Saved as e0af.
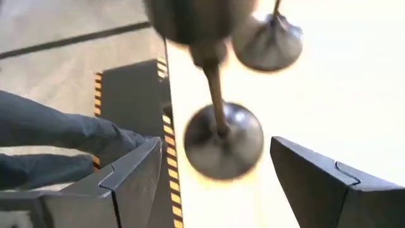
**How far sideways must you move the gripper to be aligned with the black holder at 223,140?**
Right 0.006 meters.

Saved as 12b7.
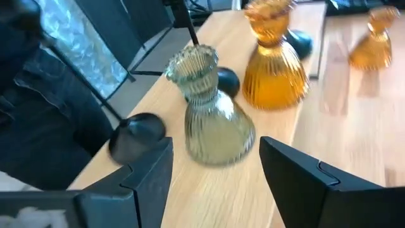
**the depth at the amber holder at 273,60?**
Around 0.186 meters.

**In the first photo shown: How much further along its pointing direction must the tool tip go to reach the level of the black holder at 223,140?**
Around 0.043 meters.

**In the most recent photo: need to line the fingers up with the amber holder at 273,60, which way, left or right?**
Right.

